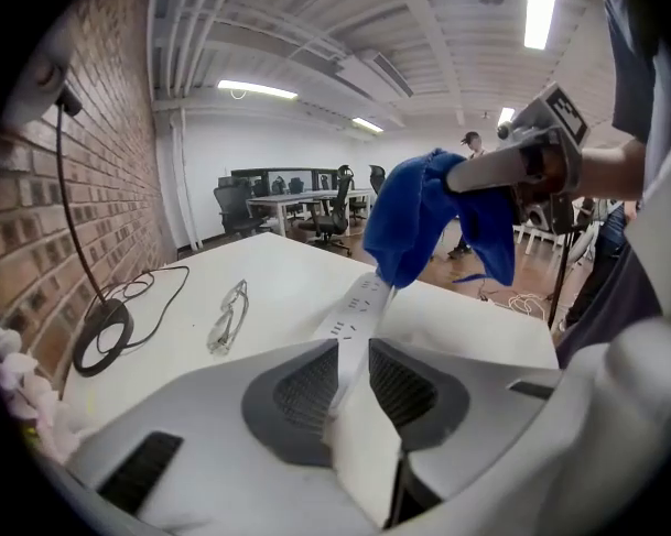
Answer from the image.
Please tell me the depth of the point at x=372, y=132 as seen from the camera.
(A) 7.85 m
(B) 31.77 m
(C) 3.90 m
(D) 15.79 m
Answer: C
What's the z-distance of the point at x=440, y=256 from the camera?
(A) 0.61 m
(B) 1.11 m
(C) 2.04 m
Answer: C
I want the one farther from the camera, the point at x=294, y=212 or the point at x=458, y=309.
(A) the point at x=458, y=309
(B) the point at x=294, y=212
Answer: B
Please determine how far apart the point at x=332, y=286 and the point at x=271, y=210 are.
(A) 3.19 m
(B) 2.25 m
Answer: A
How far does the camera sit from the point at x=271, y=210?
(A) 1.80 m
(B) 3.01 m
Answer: B
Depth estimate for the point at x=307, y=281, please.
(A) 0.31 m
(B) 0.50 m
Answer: A
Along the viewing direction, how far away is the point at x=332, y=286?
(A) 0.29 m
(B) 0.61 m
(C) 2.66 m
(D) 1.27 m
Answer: A
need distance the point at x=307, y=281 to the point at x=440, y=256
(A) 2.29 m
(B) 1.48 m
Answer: A
